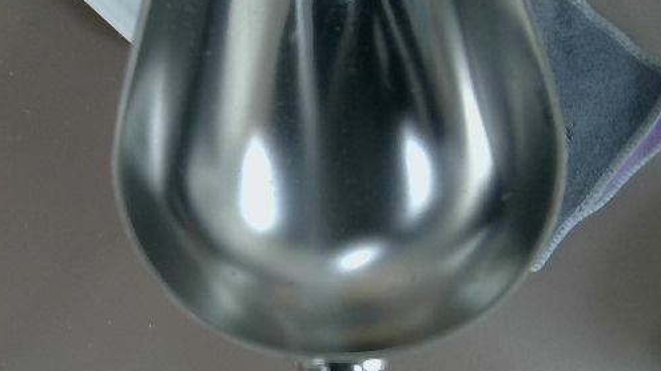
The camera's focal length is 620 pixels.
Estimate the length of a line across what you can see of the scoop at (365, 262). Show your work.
Physical span ≈ 10.3 cm
Edges: (150, 262), (529, 262)
Span in the image = 529 - 150 = 379 px
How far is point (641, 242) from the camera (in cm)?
35.5
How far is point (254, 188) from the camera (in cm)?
14.1
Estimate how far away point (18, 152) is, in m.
0.326
